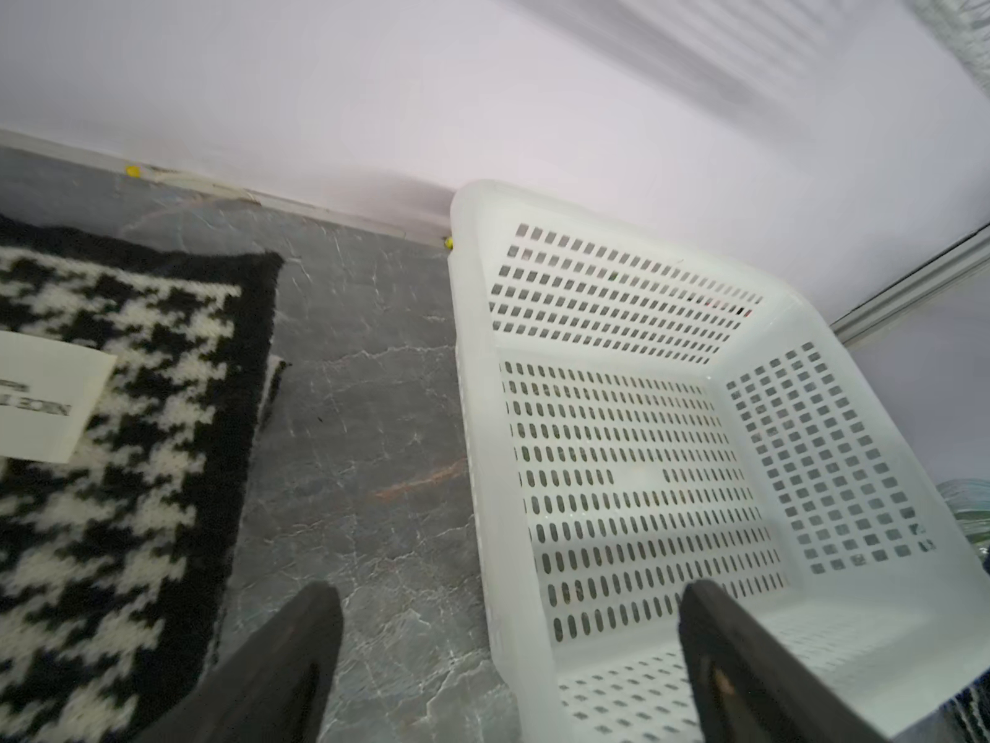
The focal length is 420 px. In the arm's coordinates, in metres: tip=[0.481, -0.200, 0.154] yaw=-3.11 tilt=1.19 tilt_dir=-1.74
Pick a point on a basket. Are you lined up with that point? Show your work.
Basket: at (686, 444)
Going straight down, the gripper lands at: (371, 660)
Gap right in the picture ≈ 0.230 m
Gap up in the picture ≈ 0.148 m
Picture right, in the arm's axes = (cos(yaw), sin(yaw)) = (cos(-3.11), sin(-3.11)) = (-1.000, -0.032)
Picture up, in the arm's axes = (-sin(yaw), cos(yaw)) = (0.032, -1.000)
Move = gap right × picture right + gap up × picture up = 0.230 × (-1.000, -0.032) + 0.148 × (0.032, -1.000) = (-0.225, -0.155) m
Target = tip + move = (0.481, -0.200) + (-0.225, -0.155) = (0.256, -0.355) m
Distance to move = √((-0.225)² + (-0.155)²) = 0.273 m
Lined up (within 0.02 m)? 0.273 ≥ 0.02, so no
